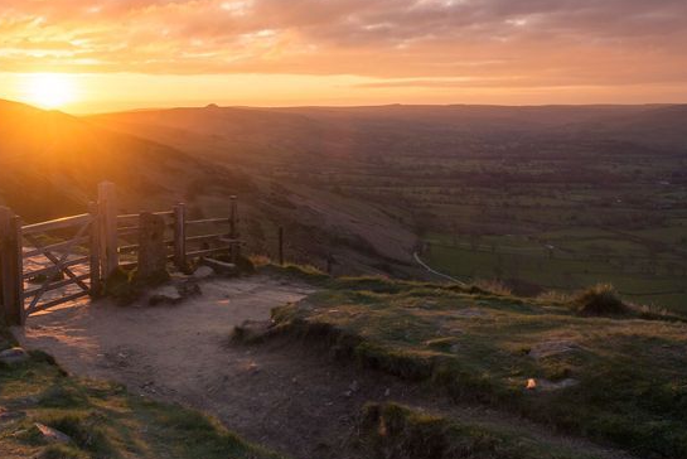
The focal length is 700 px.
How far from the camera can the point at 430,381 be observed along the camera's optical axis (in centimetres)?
1161

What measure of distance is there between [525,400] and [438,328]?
3.56 meters

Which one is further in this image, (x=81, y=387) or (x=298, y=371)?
(x=298, y=371)

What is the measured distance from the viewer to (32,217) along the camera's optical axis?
3682 centimetres

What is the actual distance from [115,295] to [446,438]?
37.5 ft

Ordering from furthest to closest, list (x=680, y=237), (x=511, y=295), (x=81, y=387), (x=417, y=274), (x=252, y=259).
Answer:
(x=680, y=237), (x=417, y=274), (x=252, y=259), (x=511, y=295), (x=81, y=387)

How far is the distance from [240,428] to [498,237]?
7208 centimetres

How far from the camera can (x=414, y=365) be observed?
12.0m

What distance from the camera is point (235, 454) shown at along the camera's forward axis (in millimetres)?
9309

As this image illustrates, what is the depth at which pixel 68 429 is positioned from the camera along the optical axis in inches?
336

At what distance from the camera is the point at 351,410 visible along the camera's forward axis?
11467 millimetres

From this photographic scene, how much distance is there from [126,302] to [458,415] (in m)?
10.5

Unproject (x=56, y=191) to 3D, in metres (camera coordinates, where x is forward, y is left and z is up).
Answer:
(41.89, 17.96, 2.35)

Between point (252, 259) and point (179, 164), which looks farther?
point (179, 164)

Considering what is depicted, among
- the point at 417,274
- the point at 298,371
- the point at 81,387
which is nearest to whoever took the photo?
the point at 81,387

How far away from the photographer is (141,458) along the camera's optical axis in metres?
8.65

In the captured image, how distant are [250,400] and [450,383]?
3.42 metres

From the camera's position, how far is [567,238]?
81.5 m

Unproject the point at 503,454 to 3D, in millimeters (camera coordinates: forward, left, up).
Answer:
(9181, -1923, -2737)

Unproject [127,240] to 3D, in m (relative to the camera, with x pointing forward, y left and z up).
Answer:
(24.46, 7.74, -0.39)

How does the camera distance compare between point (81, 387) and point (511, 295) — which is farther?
point (511, 295)

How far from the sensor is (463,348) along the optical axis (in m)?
12.6

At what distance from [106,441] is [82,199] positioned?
3721cm
